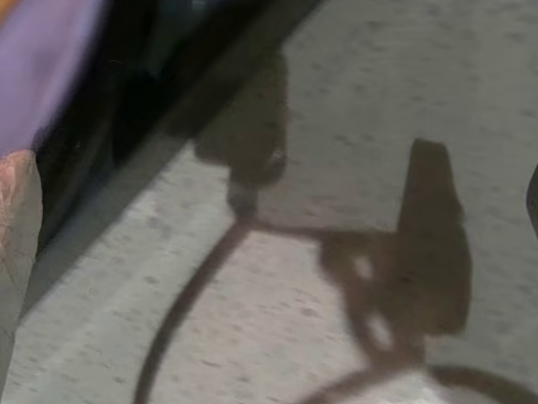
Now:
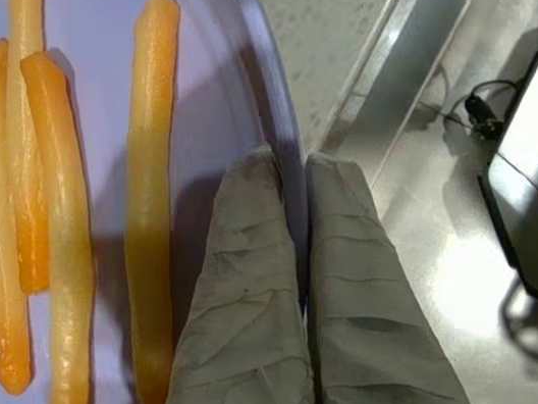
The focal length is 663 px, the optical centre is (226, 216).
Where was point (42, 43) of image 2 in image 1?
out of view
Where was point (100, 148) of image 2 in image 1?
out of view
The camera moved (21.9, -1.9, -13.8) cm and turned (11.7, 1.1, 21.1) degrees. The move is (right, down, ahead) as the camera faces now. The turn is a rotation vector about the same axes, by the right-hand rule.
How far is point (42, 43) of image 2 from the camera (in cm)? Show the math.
Match in image 1: out of view, so can't triangulate
Depth: about 15.8 cm
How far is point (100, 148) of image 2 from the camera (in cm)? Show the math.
Match in image 1: out of view, so can't triangulate
Depth: about 15.7 cm
